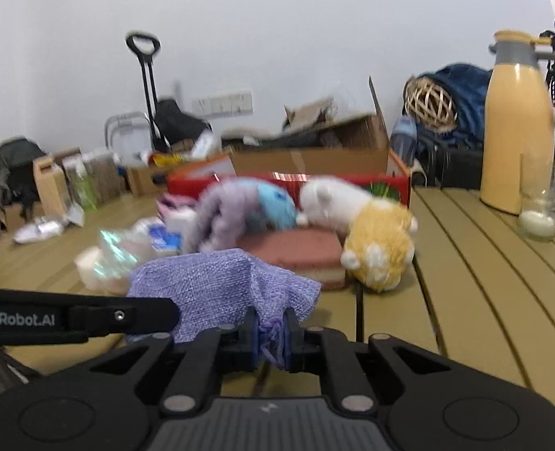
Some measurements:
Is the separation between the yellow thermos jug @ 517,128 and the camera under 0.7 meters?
Yes
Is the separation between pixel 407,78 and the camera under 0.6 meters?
No
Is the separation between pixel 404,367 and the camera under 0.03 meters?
No
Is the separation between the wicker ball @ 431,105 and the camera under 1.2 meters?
Yes
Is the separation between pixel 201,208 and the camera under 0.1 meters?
No
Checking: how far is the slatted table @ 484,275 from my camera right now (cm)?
24.2 centimeters
